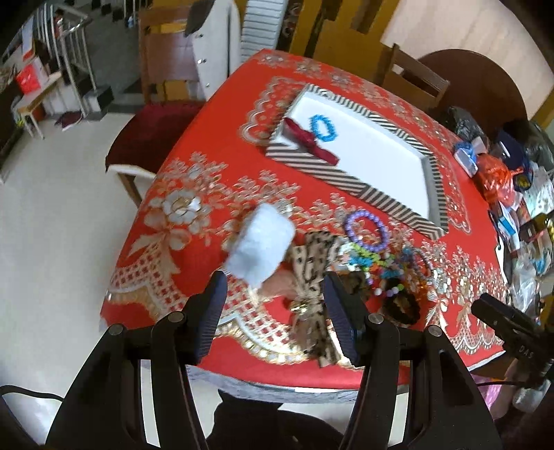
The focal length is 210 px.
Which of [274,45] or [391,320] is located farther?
[274,45]

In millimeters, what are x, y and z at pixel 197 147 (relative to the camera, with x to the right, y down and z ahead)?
(-113, -116, 285)

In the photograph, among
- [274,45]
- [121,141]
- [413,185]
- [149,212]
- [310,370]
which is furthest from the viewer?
[274,45]

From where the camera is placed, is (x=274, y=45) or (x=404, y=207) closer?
(x=404, y=207)

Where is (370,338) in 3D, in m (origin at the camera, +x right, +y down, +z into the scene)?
(0.037, 0.043, 0.068)

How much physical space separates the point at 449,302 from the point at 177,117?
103.1cm

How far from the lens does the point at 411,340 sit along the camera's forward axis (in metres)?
0.064

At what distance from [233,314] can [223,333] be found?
23 millimetres

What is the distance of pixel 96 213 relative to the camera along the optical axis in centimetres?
91.0

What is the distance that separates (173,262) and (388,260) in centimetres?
27.0

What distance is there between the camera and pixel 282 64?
0.477 m

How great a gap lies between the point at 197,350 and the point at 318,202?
249 mm

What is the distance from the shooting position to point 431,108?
81.8 cm

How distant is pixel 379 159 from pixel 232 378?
414 mm

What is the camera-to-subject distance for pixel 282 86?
41.0 centimetres

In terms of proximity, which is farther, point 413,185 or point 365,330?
point 413,185

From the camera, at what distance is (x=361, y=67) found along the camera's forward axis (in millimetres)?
800

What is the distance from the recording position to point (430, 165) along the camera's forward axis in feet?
1.215

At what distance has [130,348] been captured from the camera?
5.9 centimetres

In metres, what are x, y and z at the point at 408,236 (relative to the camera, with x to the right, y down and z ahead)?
(0.217, 0.017, 0.296)

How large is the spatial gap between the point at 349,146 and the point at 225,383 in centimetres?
40.2

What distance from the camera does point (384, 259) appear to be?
0.862 feet

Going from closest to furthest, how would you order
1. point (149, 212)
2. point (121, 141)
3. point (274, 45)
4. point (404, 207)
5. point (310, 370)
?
point (310, 370) < point (149, 212) < point (404, 207) < point (121, 141) < point (274, 45)
